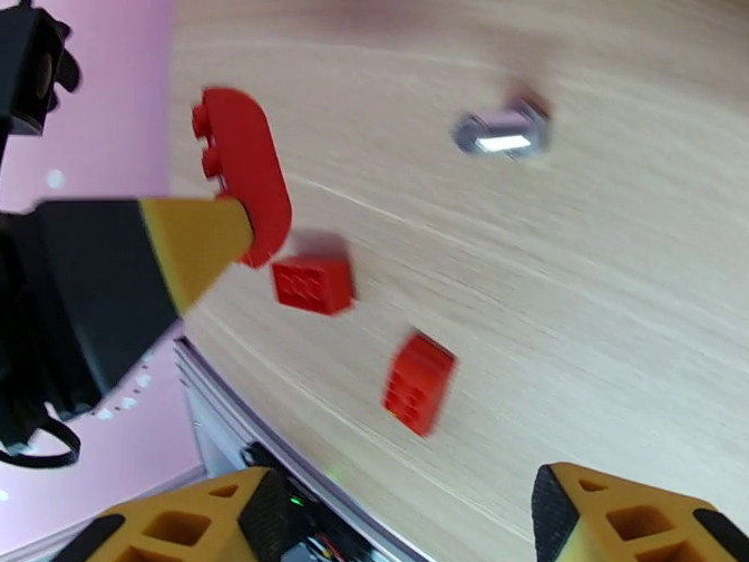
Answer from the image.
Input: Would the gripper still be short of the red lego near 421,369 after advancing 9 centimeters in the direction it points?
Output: Yes.
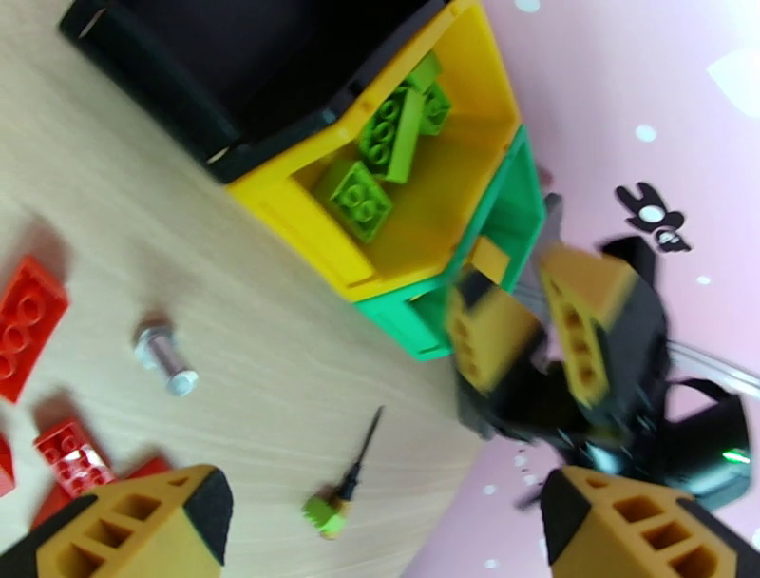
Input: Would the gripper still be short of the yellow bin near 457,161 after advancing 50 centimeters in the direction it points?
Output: No.
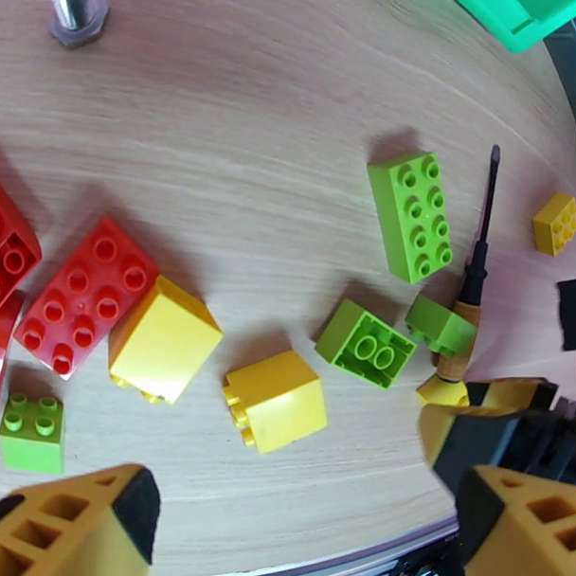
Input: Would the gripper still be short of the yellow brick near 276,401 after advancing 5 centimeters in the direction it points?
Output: Yes.
